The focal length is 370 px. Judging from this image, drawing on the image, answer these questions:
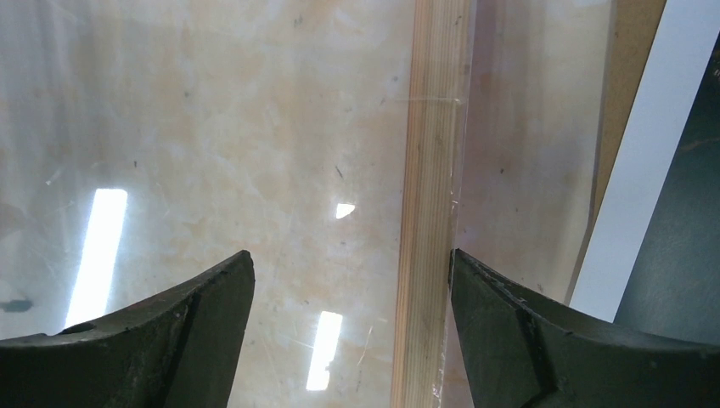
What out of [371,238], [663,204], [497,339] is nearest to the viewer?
[497,339]

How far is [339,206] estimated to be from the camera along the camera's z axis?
203mm

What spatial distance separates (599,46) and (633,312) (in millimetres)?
103

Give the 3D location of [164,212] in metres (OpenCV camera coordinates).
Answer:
(-0.150, 0.005, 0.280)

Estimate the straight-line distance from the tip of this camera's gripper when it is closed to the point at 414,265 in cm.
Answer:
2.7

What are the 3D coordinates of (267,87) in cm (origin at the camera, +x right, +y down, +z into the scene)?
(-5.4, -6.9, 21.3)

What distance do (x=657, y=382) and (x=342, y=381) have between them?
0.655ft

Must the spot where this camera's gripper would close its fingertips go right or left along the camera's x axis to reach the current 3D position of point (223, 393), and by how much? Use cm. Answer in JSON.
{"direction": "left", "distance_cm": 3.9}

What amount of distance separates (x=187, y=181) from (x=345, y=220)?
131 millimetres

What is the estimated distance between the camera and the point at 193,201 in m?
0.262

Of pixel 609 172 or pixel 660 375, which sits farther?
pixel 609 172

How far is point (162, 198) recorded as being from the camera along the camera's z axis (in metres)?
0.278

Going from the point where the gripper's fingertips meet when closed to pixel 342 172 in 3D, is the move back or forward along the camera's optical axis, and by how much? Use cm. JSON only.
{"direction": "forward", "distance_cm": 4.9}

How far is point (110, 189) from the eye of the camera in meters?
0.310

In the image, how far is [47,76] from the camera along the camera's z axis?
32.8 centimetres

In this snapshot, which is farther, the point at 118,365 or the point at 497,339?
the point at 497,339

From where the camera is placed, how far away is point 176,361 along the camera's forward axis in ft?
0.275

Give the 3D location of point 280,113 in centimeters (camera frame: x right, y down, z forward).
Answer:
(-4.6, -5.3, 21.1)

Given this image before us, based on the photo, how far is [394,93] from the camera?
0.580 feet

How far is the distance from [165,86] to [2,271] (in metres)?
0.409

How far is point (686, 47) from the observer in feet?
0.405

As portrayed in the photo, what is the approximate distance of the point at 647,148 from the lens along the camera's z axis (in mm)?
132

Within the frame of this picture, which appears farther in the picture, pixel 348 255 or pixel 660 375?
pixel 348 255

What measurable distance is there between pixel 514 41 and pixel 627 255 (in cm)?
9.6

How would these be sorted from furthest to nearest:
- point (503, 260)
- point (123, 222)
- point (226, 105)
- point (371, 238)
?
point (123, 222) > point (226, 105) > point (371, 238) > point (503, 260)

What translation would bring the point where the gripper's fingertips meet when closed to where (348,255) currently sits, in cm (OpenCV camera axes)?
(-0.3, 0.7, 5.7)

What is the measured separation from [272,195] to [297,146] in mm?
36
